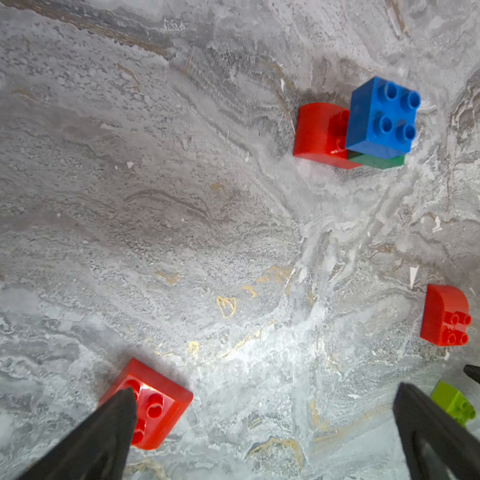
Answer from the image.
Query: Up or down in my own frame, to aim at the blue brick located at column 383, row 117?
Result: The answer is up.
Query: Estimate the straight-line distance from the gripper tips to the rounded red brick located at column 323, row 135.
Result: That's about 0.146 metres.
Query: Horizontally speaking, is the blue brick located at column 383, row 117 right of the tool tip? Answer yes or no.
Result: yes
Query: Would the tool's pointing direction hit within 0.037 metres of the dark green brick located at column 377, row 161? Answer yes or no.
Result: no
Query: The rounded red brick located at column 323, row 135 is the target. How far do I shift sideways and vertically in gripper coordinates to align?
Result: The gripper should go 0.038 metres to the right and 0.069 metres up.
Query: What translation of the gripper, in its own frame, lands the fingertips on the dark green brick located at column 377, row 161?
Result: Using the gripper's own axes, the move from the fingertips to the dark green brick located at column 377, row 161 is 0.073 metres to the right, 0.055 metres up and 0.117 metres forward.
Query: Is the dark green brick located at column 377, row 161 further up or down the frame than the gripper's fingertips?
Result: The dark green brick located at column 377, row 161 is further up in the frame.
